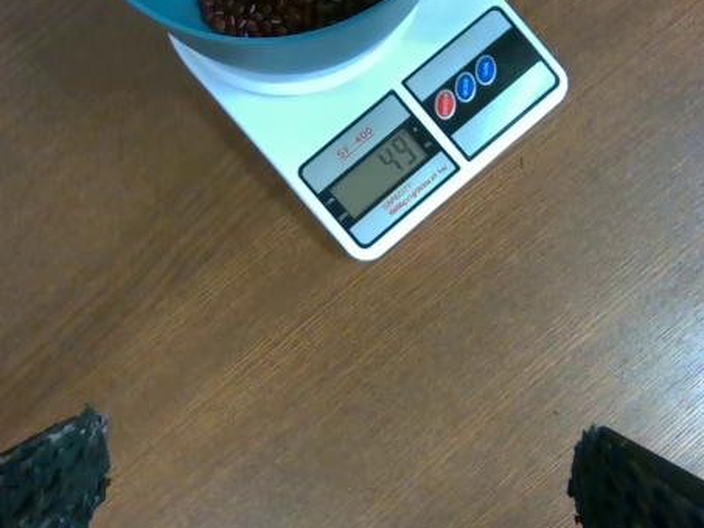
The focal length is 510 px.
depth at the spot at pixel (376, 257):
26.8 centimeters
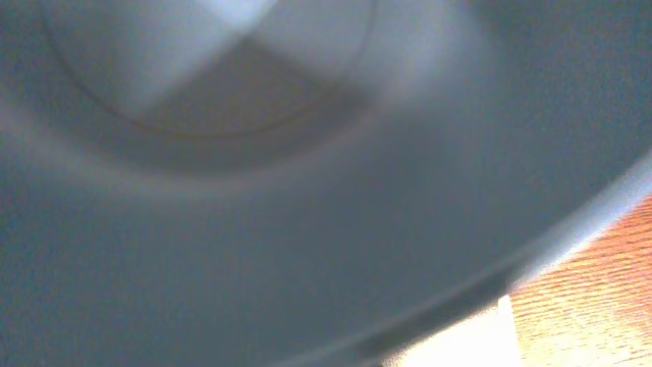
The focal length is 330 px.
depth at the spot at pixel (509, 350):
11.0 centimeters
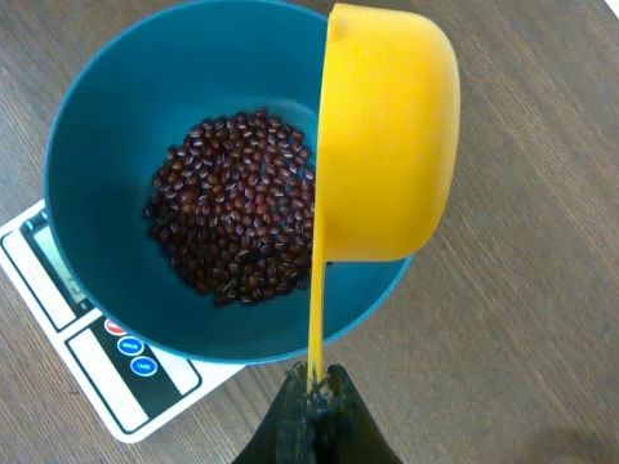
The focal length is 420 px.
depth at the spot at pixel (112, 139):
21.4 centimeters
